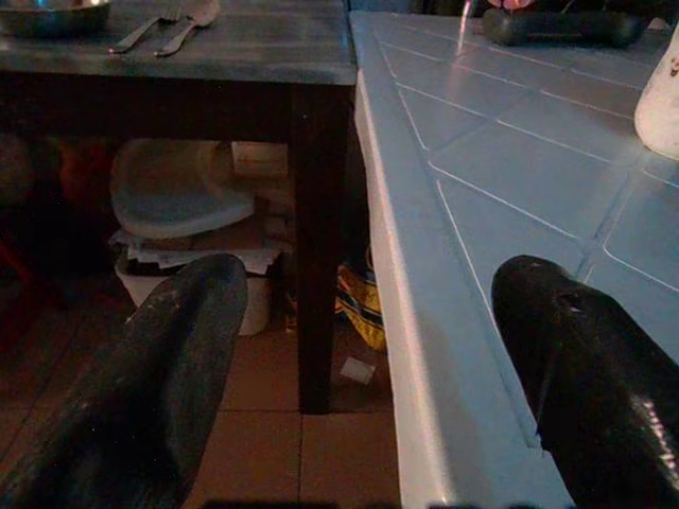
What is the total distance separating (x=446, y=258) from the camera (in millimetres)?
190

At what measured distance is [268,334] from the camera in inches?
39.62

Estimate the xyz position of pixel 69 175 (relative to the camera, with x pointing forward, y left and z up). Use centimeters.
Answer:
(95.1, 61.5, 17.9)

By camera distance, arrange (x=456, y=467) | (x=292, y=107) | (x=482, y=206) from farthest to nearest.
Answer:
(x=292, y=107)
(x=482, y=206)
(x=456, y=467)

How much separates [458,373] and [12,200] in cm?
110.5

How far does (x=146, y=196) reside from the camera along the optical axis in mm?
880

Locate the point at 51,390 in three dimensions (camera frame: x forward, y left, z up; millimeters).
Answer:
(867, 598, -277)

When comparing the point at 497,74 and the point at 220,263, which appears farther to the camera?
the point at 497,74

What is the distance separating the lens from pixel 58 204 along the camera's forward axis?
39.27 inches

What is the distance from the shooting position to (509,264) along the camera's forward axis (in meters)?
0.10

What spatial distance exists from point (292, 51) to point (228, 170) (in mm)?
552

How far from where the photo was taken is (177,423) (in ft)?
0.21

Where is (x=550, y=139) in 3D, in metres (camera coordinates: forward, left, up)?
(0.304, -0.148, 0.083)

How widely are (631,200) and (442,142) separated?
0.12 meters

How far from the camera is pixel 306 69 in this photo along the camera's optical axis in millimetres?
410

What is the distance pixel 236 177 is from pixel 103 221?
1.196 ft

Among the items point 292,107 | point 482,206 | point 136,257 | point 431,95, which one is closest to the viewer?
point 482,206

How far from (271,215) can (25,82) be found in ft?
1.85

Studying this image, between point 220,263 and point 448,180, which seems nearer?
point 220,263

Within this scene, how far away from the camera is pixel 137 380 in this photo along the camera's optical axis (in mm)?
60

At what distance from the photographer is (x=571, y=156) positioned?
28.6 centimetres

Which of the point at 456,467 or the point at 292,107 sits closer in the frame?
the point at 456,467

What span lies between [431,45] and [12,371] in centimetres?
101.4
